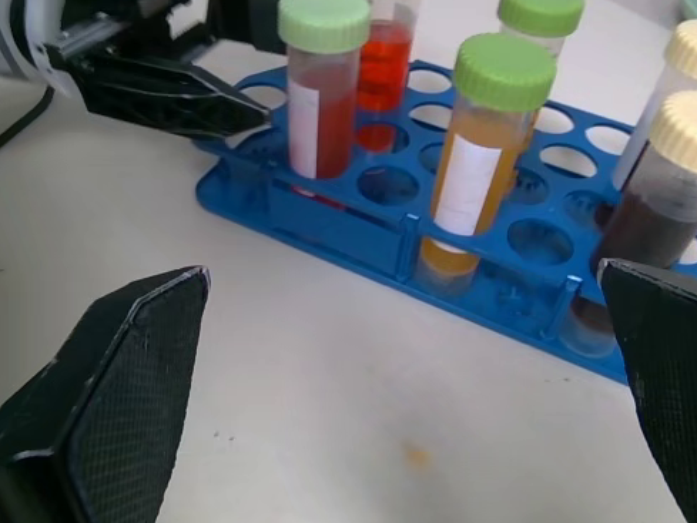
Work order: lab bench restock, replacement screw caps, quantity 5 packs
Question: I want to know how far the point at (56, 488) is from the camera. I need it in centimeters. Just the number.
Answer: 5.7

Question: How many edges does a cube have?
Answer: A cube has 12 edges.

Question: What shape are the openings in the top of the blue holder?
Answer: The openings are round.

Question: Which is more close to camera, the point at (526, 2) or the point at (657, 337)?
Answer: point at (657, 337)

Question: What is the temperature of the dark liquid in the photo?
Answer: Can't tell from the photo.

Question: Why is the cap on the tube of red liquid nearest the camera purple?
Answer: That cap isn't purple; it is light green.

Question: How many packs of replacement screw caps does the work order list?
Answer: The work order lists 5 packs of replacement screw caps.

